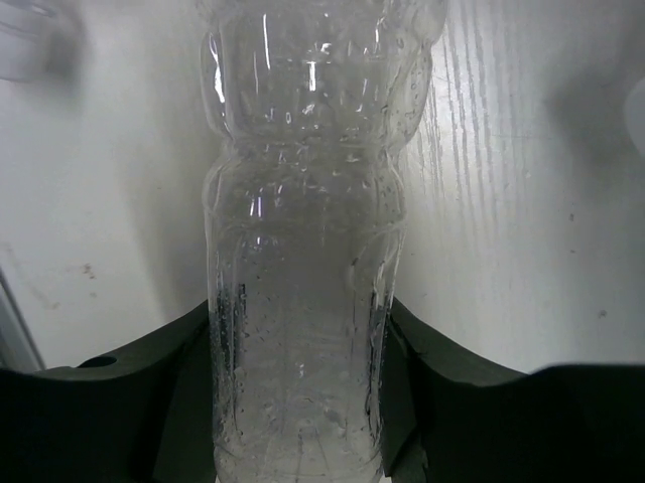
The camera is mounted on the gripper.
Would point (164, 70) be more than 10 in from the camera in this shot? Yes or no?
No
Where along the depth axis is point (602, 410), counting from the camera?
1.2 in
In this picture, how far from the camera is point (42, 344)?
7.6 in
